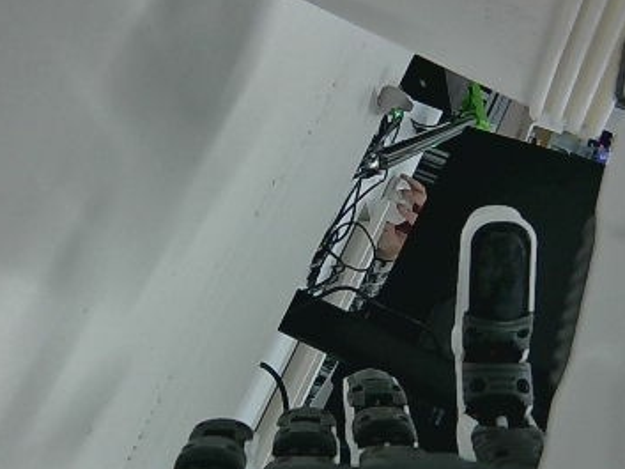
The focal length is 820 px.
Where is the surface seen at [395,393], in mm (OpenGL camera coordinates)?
(22, -42, -215)

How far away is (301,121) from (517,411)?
8.44 inches

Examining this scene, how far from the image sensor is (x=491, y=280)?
0.20 metres

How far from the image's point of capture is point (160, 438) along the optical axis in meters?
0.37

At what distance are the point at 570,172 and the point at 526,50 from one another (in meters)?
0.54

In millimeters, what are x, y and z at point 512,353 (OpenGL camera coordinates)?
(51, -30, -207)

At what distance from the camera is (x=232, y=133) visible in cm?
31.5

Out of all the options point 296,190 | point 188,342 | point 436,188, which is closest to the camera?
point 188,342

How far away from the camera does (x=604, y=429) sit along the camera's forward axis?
0.271 feet

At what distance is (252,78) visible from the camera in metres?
0.31

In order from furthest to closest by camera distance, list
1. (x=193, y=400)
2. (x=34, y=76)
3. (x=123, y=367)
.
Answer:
(x=193, y=400) → (x=123, y=367) → (x=34, y=76)

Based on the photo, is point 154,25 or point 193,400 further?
point 193,400

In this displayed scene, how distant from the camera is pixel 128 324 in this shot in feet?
0.96

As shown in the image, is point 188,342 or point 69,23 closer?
point 69,23

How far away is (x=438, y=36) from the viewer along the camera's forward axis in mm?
234

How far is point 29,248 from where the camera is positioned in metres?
0.22

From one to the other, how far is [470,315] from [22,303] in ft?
0.39

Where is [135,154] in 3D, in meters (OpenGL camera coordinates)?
(-0.054, 0.024, -0.251)

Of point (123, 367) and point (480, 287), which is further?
point (123, 367)

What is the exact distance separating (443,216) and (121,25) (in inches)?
21.49

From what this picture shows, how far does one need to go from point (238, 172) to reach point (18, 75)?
0.15 meters

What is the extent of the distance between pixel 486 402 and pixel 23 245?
0.13 metres

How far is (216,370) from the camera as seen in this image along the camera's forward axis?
16.34 inches
